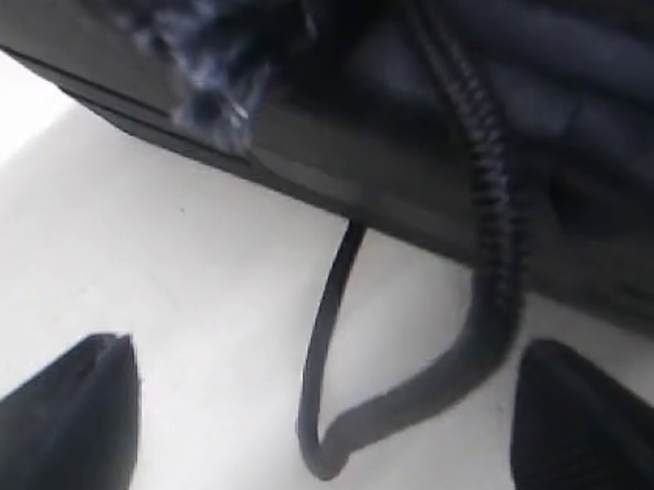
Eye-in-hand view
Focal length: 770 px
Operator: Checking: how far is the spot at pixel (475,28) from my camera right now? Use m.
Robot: 0.136 m.
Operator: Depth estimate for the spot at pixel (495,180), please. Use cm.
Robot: Roughly 12.7 cm from the viewpoint.
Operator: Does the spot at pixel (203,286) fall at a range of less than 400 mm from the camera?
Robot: yes
